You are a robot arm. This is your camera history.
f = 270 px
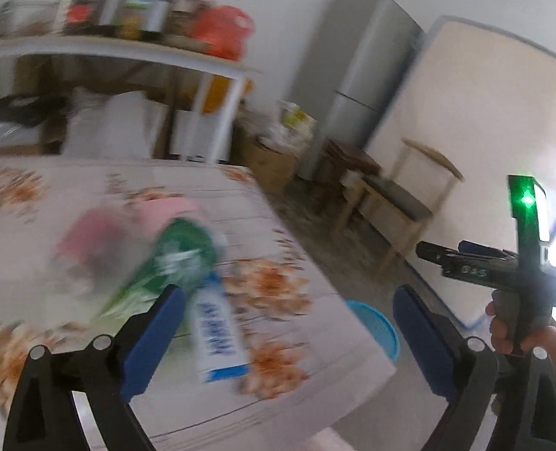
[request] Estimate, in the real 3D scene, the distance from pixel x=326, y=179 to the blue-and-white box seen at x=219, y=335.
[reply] 1692 millimeters
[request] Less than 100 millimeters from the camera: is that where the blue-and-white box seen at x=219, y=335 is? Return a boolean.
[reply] false
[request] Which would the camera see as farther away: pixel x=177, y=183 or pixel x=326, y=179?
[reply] pixel x=326, y=179
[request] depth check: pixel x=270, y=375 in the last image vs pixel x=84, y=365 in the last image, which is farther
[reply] pixel x=270, y=375 in the last image
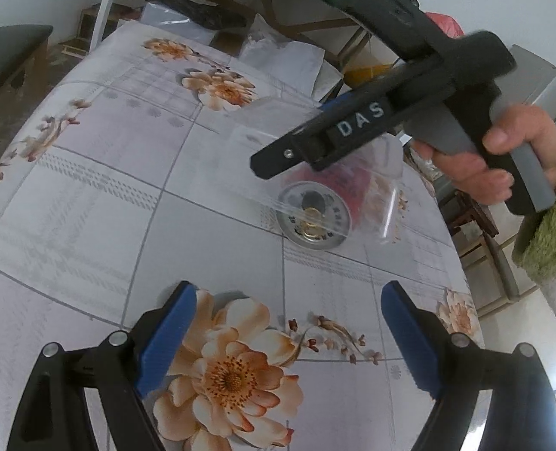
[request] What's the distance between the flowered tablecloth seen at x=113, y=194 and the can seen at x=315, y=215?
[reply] 140 millimeters
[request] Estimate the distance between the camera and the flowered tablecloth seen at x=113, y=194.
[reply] 151 millimeters
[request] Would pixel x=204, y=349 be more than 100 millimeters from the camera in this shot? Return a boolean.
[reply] true
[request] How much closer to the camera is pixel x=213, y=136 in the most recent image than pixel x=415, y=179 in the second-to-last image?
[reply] 1312 millimeters
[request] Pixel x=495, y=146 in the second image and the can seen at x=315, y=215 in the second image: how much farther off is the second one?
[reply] 89 millimeters
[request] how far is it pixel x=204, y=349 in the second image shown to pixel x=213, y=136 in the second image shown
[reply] 192 millimeters
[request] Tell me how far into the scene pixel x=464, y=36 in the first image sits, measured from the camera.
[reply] 1200 millimeters
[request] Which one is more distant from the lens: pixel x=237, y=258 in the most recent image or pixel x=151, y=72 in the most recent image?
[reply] pixel x=151, y=72 in the most recent image
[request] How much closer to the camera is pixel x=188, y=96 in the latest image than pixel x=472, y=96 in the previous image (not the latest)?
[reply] 963 millimeters
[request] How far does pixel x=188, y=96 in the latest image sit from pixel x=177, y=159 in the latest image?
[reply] 109 millimeters
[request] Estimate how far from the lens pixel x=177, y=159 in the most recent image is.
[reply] 201 millimeters
